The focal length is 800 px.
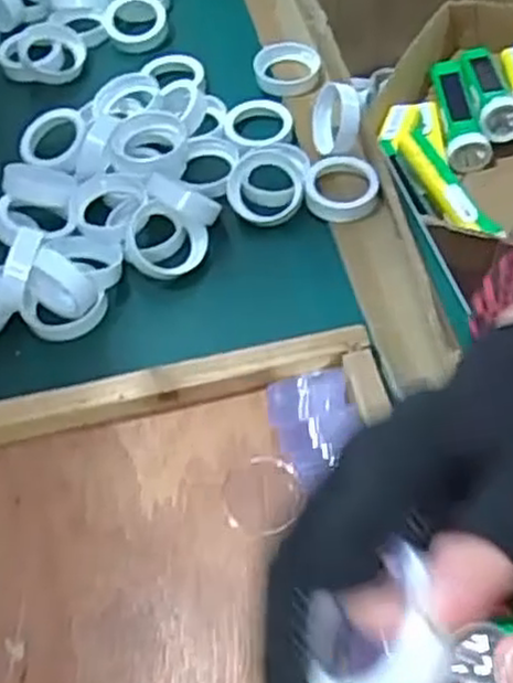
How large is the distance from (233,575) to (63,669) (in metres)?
0.09

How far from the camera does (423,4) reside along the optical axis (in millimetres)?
1185

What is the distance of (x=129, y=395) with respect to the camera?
47.9cm

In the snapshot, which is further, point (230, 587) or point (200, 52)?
point (200, 52)

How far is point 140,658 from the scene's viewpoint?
0.42 meters

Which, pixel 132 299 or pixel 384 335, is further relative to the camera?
pixel 132 299

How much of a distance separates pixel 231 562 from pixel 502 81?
82.4cm

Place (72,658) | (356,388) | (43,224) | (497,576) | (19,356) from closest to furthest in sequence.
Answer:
(497,576) < (72,658) < (356,388) < (19,356) < (43,224)

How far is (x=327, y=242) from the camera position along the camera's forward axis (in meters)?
0.57

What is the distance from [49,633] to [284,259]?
0.28 m

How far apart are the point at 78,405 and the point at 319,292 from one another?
0.19m

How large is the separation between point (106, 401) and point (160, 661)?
146mm

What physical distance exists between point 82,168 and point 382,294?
9.76 inches

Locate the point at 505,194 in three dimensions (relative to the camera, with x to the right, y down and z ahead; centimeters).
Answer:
(31.7, -18.7, 97.8)

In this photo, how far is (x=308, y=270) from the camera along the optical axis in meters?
0.57

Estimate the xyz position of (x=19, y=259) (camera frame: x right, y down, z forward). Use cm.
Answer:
(-14.9, -5.3, 51.6)

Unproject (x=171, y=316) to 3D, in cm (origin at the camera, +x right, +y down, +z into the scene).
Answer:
(-5.8, -1.8, 55.5)

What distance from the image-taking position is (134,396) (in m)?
0.48

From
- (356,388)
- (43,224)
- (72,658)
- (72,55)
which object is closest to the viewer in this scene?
(72,658)

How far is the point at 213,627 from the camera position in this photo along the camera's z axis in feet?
1.38

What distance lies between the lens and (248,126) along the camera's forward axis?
0.63 metres

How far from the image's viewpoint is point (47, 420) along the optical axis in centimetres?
48.0
